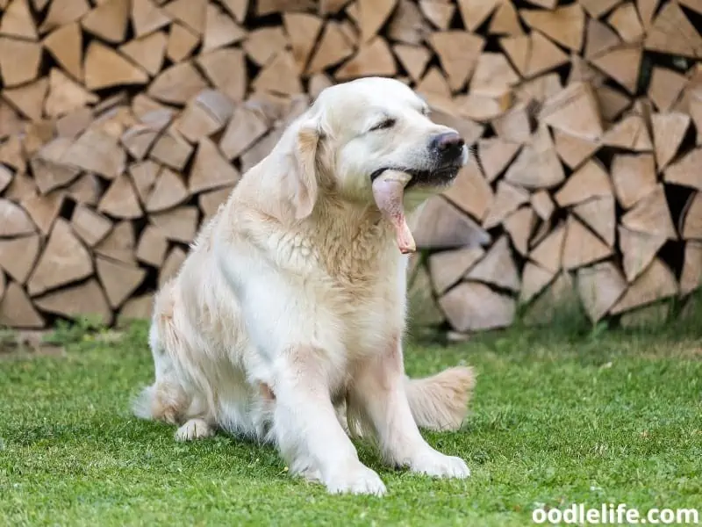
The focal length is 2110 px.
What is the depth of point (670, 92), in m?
12.45
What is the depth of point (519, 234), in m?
12.84
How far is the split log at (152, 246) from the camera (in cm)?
1386.7
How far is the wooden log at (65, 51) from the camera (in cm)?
1403.1
